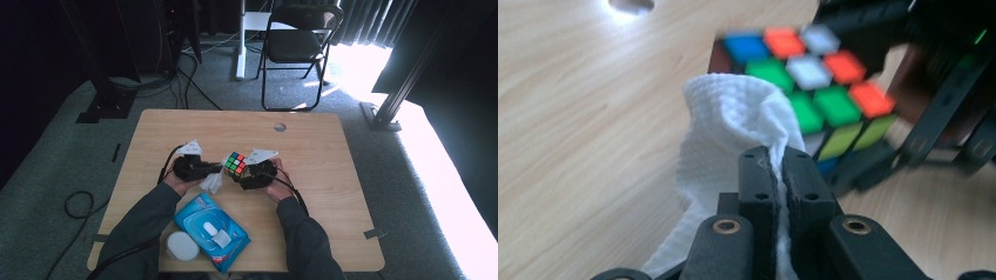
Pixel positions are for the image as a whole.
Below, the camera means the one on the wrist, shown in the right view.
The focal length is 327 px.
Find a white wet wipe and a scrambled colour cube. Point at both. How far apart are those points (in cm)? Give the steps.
White wet wipe: at (731, 142), depth ~ 11.4 cm
Scrambled colour cube: at (807, 80), depth ~ 12.3 cm
Difference in the image plane ~ 3.7 cm
Depth difference = 12.3 - 11.4 = 0.9 cm
Total distance = sqrt(difference in the image plane**2 + depth difference**2) = sqrt(3.7**2 + 0.9**2) = 3.8 cm
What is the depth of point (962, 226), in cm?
25.2
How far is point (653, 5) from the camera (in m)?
0.374
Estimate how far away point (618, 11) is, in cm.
35.3
